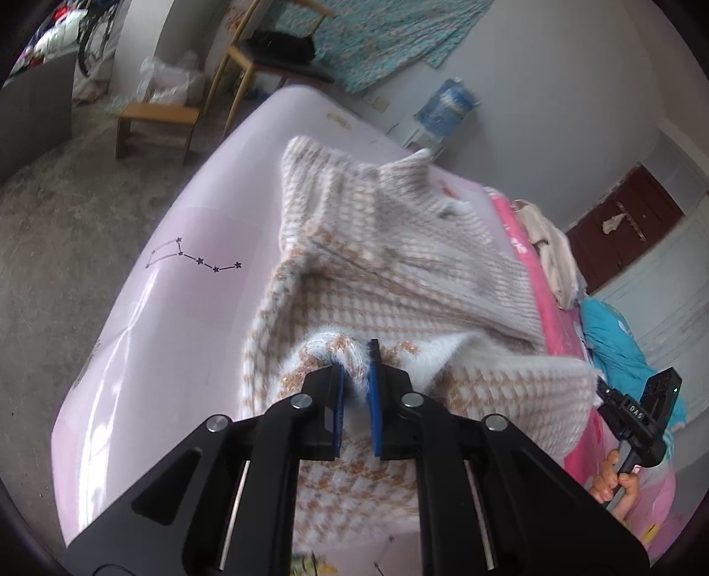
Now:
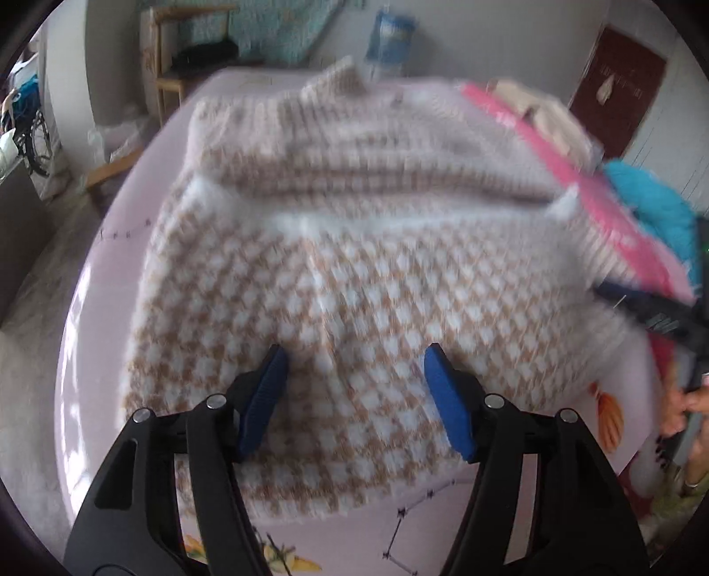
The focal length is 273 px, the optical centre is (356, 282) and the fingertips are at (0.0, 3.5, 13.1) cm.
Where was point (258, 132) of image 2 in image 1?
[358, 224]
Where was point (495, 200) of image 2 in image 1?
[494, 335]
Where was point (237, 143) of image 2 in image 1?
[343, 230]
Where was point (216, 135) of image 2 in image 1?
[319, 200]
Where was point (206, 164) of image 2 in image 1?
[316, 241]
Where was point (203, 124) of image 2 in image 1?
[299, 169]
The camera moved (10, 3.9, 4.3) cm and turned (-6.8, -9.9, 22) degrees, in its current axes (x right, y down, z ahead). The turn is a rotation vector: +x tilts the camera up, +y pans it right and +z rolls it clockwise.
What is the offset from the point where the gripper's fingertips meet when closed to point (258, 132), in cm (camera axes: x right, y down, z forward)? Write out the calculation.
Same point in image 1: (358, 224)
Lens distortion: too large to triangulate
Depth by eye ~ 19.7 cm
Right of the camera ~ -8.4 cm
Down from the camera ~ -12.8 cm
Offset = (right, down, depth) - fingertips = (-8.4, -12.8, 19.7) - (0.0, 3.5, 13.1) = (-8.4, -16.3, 6.6) cm
Between the fingers? no
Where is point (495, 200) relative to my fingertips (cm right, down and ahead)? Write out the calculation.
Same point in image 1: (494, 335)
Lens distortion: too large to triangulate
Depth by eye ~ 23.6 cm
Right of the camera ~ 13.7 cm
Down from the camera ~ -8.1 cm
Offset = (right, down, depth) - fingertips = (13.7, -8.1, 23.6) - (0.0, 3.5, 13.1) = (13.7, -11.6, 10.5) cm
Between the fingers? no
